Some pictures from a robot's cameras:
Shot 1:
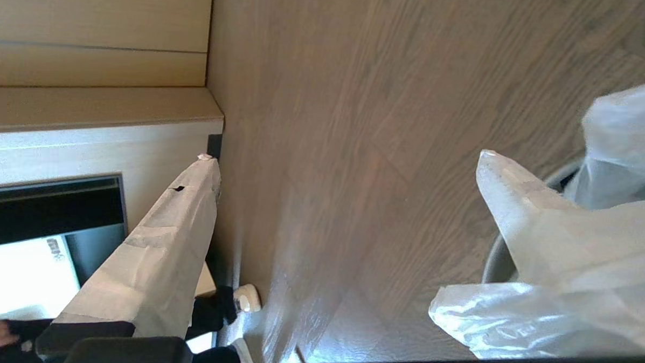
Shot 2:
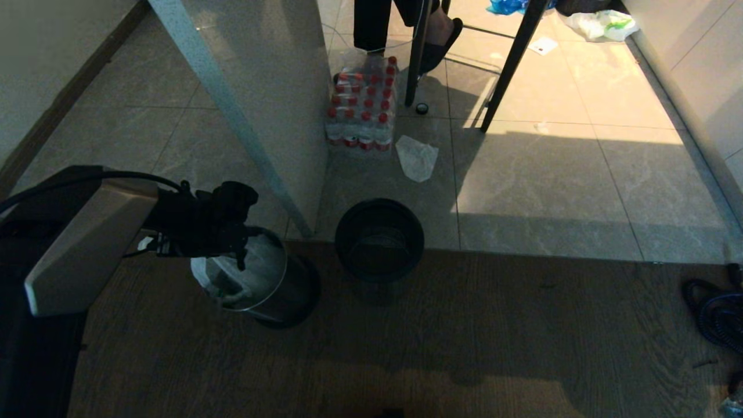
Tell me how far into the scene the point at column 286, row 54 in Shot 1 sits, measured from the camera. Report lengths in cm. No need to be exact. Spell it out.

ninety-four centimetres

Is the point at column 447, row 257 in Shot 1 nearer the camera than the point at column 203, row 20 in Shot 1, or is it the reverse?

the point at column 447, row 257 in Shot 1

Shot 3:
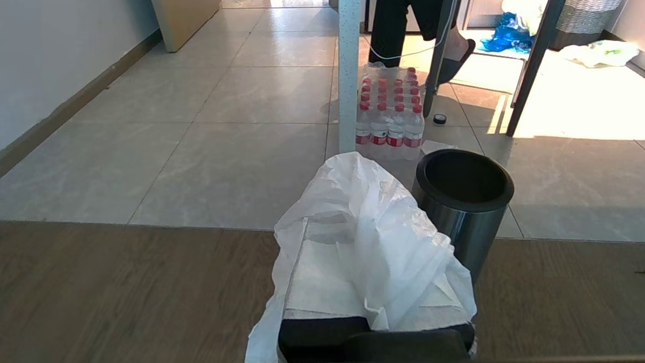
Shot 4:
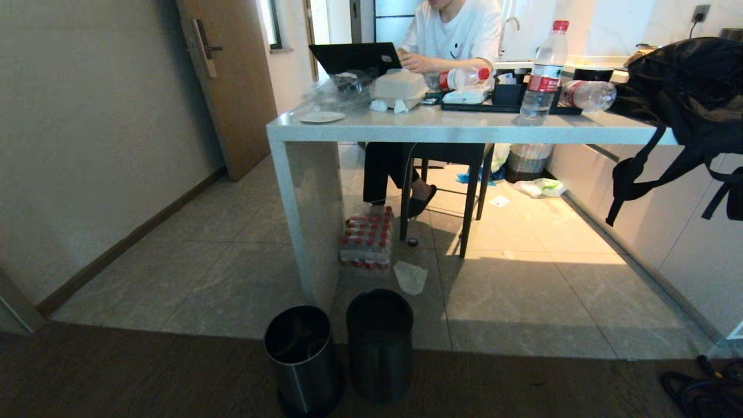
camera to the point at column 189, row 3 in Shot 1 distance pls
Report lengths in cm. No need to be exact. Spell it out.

one hundred twenty-eight centimetres

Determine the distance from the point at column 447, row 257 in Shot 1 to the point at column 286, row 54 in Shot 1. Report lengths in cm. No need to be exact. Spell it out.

sixty-six centimetres

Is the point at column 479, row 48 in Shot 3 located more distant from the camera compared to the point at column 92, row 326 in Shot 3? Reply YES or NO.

YES

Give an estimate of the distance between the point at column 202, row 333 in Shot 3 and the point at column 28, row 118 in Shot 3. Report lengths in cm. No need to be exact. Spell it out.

one hundred thirty centimetres

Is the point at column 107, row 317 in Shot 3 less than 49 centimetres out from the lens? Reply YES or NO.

NO

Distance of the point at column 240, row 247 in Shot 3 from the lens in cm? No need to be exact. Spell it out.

one hundred three centimetres

